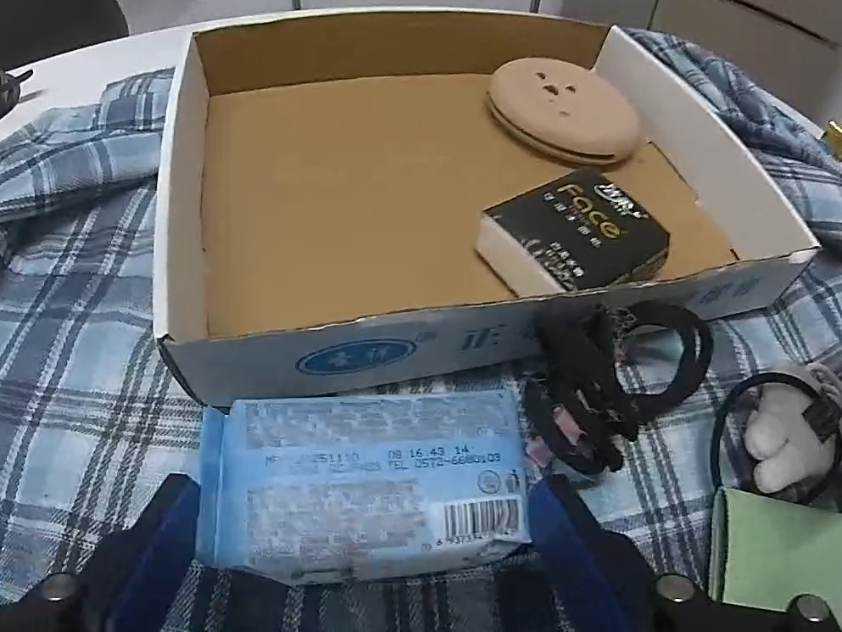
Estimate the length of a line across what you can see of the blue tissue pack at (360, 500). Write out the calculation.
True span: about 4.3 cm
Endpoints: (357, 397), (364, 579)
Span in the image = sqrt((364 - 357)^2 + (579 - 397)^2) = 182 px
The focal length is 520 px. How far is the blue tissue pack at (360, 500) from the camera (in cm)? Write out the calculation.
Depth = focal length * true span / span in the image = 520 * 4.3 / 182 = 12.3 cm
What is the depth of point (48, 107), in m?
0.268
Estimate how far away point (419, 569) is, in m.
0.111
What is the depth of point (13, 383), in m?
0.155
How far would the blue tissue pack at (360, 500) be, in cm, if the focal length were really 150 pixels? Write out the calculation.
Depth = focal length * true span / span in the image = 150 * 4.3 / 182 = 3.5 cm
